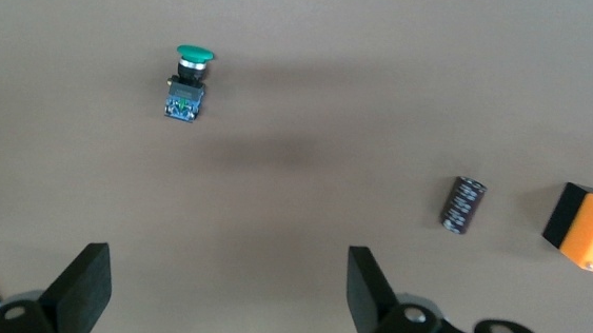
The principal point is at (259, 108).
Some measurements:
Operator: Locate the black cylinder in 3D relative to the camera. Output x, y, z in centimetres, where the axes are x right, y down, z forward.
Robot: (23.4, 11.0, 46.5)
